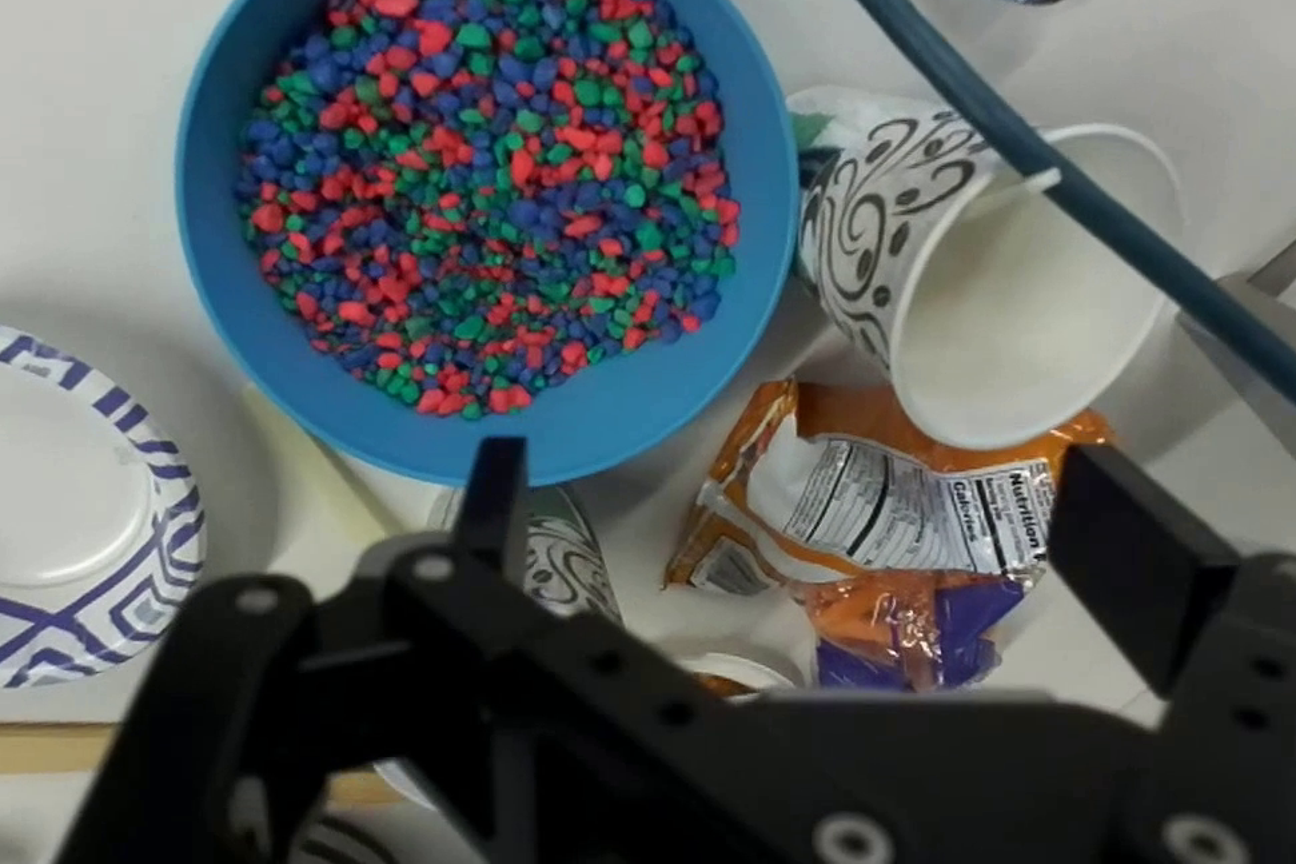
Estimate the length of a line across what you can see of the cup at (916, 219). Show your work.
Real size ~ 12.7 cm
Edges: (806, 91), (1081, 409)
Size in pixels = sqrt((1081 - 806)**2 + (409 - 91)**2) = 420 px
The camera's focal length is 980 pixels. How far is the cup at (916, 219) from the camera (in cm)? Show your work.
Distance = focal length * real size / size in pixels = 980 * 12.7 / 420 = 29.6 cm
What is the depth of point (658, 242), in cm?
30.9
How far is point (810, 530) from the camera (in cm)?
34.6
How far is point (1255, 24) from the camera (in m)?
0.338
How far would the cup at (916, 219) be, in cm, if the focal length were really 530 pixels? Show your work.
Distance = focal length * real size / size in pixels = 530 * 12.7 / 420 = 16.0 cm
